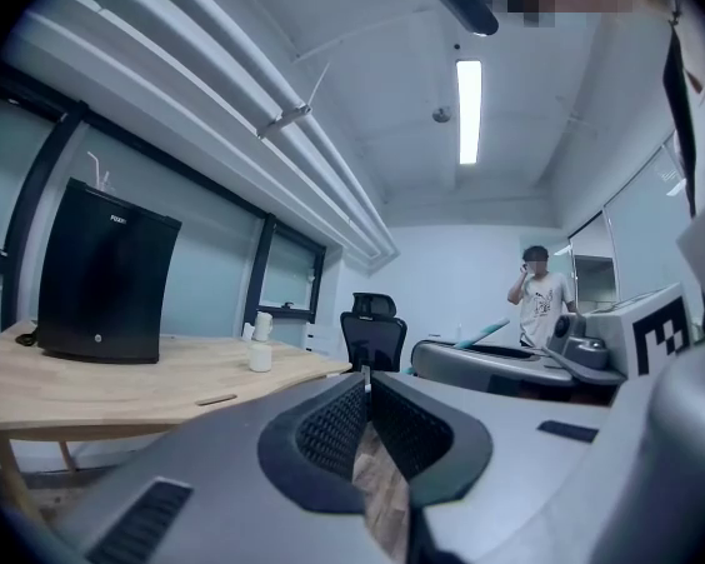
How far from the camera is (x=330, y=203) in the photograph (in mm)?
1788

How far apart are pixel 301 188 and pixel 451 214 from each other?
7.956ft

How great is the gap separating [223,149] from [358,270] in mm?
2234

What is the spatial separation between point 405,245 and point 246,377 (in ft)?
9.40

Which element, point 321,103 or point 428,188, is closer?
point 321,103

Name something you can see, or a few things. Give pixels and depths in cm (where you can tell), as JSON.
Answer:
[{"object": "black box", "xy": [96, 282]}, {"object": "wooden desk", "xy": [110, 383]}, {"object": "person", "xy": [543, 300]}, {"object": "small white cup", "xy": [260, 357], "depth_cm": 65.6}]

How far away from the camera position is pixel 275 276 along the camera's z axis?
1839mm

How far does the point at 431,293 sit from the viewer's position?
2.66m

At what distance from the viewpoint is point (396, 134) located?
6.784 ft

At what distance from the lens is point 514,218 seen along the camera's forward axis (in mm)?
2270

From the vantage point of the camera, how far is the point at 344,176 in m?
1.32

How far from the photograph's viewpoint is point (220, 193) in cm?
120.5

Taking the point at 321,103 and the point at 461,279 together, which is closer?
the point at 321,103

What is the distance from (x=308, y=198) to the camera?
5.485 ft

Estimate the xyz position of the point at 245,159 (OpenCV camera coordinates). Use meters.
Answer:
(-0.752, -0.839, 1.069)

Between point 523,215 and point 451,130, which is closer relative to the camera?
point 451,130

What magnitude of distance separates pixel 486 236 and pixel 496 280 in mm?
697

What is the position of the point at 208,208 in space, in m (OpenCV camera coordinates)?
(-1.096, -0.543, 1.176)
